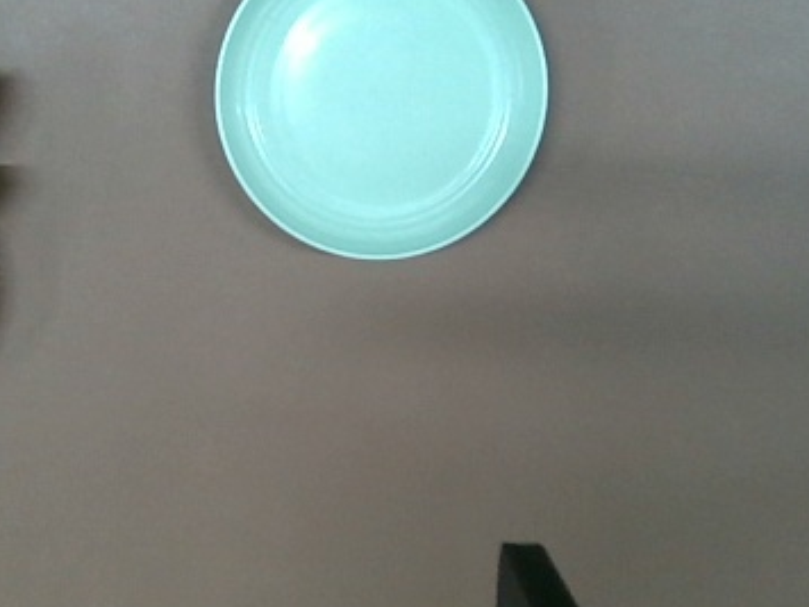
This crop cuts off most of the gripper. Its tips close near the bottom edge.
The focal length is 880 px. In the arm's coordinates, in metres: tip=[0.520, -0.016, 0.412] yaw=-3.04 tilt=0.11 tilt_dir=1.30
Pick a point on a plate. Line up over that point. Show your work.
Plate: at (382, 57)
Going straight down, the gripper lands at: (303, 242)
Offset right in the image ≈ 0.051 m
Offset up in the image ≈ 0.111 m
Image right, in the arm's axes = (cos(yaw), sin(yaw)) = (cos(-3.04), sin(-3.04)) = (-0.995, -0.101)
Image up, in the arm's axes = (-sin(yaw), cos(yaw)) = (0.101, -0.995)
Move = offset right · image right + offset up · image up = 0.051 · (-0.995, -0.101) + 0.111 · (0.101, -0.995) = (-0.040, -0.116) m
Target = tip + move = (0.520, -0.016) + (-0.040, -0.116) = (0.480, -0.132) m
Length of the move = √((-0.040)² + (-0.116)²) = 0.123 m
Lined up before moving (within 0.02 m)? 0.123 ≥ 0.02, so no
